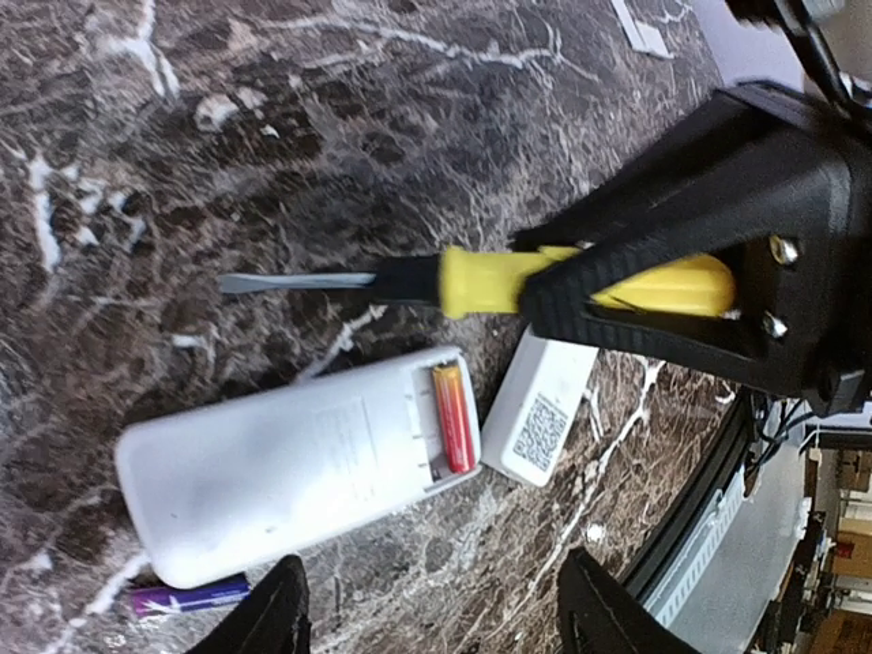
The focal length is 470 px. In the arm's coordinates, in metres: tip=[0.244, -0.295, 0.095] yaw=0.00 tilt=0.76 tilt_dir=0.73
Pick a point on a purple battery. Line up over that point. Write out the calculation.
Purple battery: pixel (161, 600)
Where the gripper would land: (324, 504)
Offset right in the image ≈ -0.058 m
Offset up in the image ≈ -0.032 m
Image right, in the arm's axes = (cos(yaw), sin(yaw)) = (cos(0.00), sin(0.00)) = (1.000, 0.000)
Image up, in the arm's axes = (-sin(yaw), cos(yaw)) = (0.000, 1.000)
Move = offset right × image right + offset up × image up = -0.058 × (1.000, 0.000) + (-0.032) × (0.000, 1.000) = (-0.058, -0.032) m
Target = tip + move = (0.244, -0.295) + (-0.058, -0.032) = (0.186, -0.327) m
Length of the move = √((-0.058)² + (-0.032)²) = 0.066 m
Lined up already (within 0.02 m)? 0.066 ≥ 0.02, so no
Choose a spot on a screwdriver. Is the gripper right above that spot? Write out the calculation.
Screwdriver: pixel (461, 282)
Where the gripper would land: (324, 504)
Offset right in the image ≈ 0.018 m
Offset up in the image ≈ 0.066 m
Image right, in the arm's axes = (cos(yaw), sin(yaw)) = (cos(0.00), sin(0.00)) = (1.000, 0.000)
Image up, in the arm's axes = (-sin(yaw), cos(yaw)) = (0.000, 1.000)
Move = offset right × image right + offset up × image up = 0.018 × (1.000, 0.000) + 0.066 × (0.000, 1.000) = (0.018, 0.066) m
Target = tip + move = (0.244, -0.295) + (0.018, 0.066) = (0.262, -0.229) m
Length of the move = √(0.018² + 0.066²) = 0.068 m
Lined up (within 0.02 m)? 0.068 ≥ 0.02, so no
